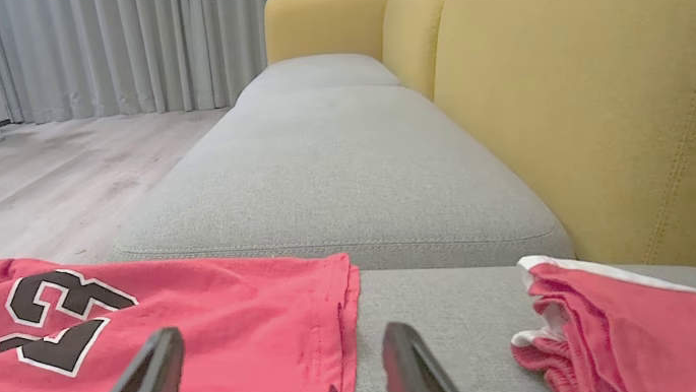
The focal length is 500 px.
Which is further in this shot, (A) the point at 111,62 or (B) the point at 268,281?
(A) the point at 111,62

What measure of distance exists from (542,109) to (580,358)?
599 mm

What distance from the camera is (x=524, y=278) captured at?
0.29m

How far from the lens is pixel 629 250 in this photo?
556 mm

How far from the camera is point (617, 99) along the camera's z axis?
58.2 centimetres

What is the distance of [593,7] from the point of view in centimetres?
64.7

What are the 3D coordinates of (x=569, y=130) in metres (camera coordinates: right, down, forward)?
(0.266, -0.075, 0.676)

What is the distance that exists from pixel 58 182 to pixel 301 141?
1.68 meters

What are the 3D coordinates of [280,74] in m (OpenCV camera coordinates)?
(-0.257, -0.446, 1.979)

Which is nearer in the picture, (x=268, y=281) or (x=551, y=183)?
(x=268, y=281)

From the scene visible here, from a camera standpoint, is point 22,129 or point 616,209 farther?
point 22,129

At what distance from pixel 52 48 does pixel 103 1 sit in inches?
19.34

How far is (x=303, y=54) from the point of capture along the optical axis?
2754mm

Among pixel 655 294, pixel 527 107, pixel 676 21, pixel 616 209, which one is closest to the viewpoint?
pixel 655 294

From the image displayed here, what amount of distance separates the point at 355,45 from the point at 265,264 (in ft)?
8.03

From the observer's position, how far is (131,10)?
11.301 ft

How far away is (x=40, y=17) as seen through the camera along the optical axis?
3.40 m

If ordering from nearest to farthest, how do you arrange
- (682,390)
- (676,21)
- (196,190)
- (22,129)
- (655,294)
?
(682,390) → (655,294) → (676,21) → (196,190) → (22,129)

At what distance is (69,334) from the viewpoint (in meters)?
0.26

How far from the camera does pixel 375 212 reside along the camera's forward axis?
0.58 metres

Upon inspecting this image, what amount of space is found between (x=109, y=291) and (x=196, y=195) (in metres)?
0.34

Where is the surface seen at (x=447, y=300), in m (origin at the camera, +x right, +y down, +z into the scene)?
(0.069, 0.072, 0.351)

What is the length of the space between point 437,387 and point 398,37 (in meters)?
2.11
